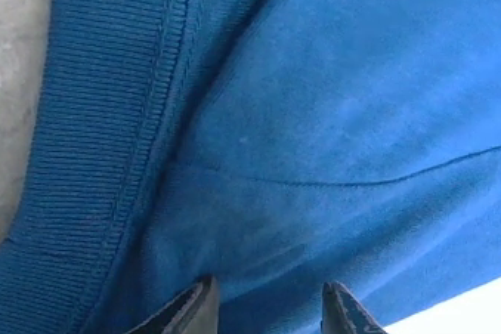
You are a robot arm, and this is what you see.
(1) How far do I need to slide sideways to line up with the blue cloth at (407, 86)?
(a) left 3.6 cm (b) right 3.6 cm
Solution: b
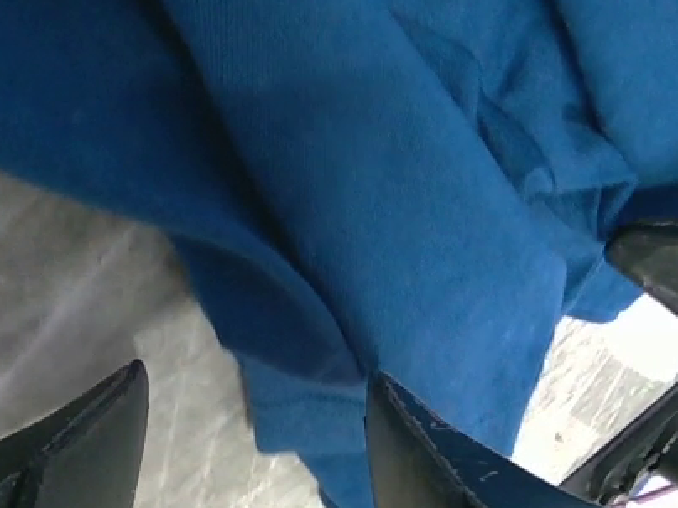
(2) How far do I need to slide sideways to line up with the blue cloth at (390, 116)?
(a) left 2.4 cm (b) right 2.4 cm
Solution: b
